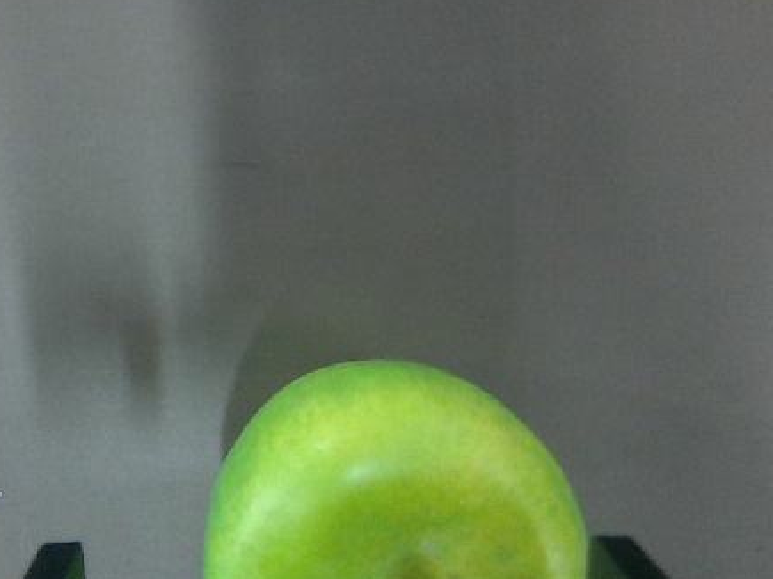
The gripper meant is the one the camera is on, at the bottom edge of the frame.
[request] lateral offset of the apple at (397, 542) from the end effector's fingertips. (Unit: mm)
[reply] right by 13
